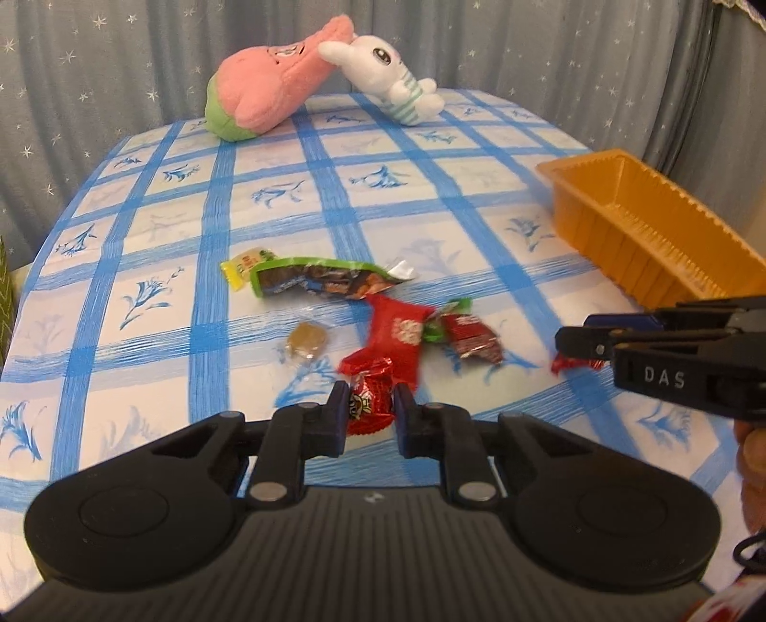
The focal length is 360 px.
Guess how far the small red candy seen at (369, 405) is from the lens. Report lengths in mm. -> Roughly 144 mm.
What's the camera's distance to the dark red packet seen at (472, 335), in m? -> 0.21 m or so.
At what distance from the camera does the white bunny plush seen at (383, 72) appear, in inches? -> It's 16 in away.
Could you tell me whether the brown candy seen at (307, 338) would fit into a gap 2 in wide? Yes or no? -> yes
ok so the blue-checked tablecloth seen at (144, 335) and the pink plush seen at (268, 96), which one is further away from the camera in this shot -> The pink plush is further.
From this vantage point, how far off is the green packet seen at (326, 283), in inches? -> The camera is 9 in from the green packet seen at (326, 283).
